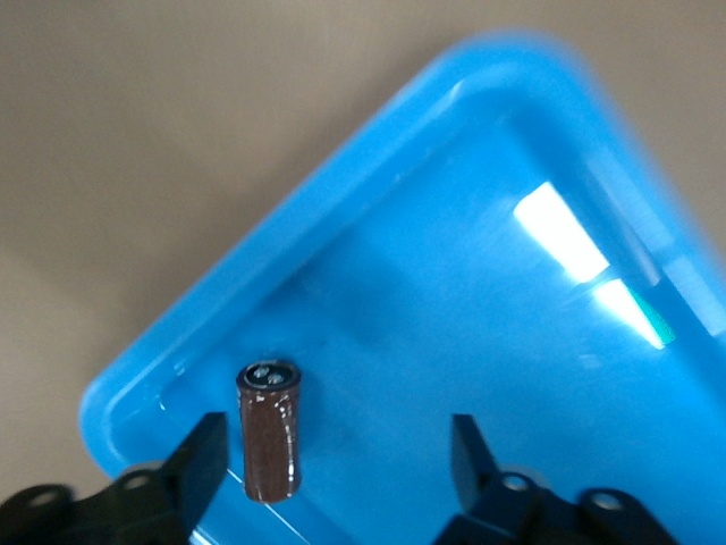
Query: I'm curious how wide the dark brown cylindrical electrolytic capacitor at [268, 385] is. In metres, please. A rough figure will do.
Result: Measured across, the dark brown cylindrical electrolytic capacitor at [268, 385] comes to 0.02 metres.
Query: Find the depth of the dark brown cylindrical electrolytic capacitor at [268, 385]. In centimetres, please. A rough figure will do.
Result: Relative to the camera, the dark brown cylindrical electrolytic capacitor at [268, 385] sits at a depth of 19 centimetres.
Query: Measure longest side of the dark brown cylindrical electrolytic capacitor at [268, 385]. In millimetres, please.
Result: Measured end to end, the dark brown cylindrical electrolytic capacitor at [268, 385] is approximately 65 millimetres.
